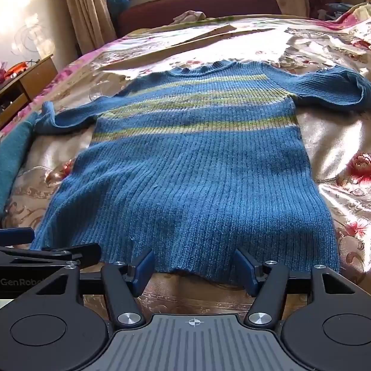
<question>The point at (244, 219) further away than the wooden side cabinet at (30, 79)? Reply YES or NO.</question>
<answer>NO</answer>
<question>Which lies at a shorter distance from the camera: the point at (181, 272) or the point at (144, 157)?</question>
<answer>The nearer to the camera, of the point at (181, 272) and the point at (144, 157), is the point at (181, 272).</answer>
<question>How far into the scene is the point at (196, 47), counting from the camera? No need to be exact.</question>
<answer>The estimated depth of the point at (196, 47) from the camera is 64 cm.</answer>
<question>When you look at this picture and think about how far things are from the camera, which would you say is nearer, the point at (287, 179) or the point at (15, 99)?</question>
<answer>In this photo, of the point at (287, 179) and the point at (15, 99), the one closer to the camera is the point at (287, 179).</answer>
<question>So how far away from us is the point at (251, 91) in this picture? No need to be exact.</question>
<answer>The depth of the point at (251, 91) is 34 cm.</answer>
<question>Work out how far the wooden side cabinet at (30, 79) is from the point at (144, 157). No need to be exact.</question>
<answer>Going straight from the wooden side cabinet at (30, 79) to the point at (144, 157) covers 151 cm.</answer>
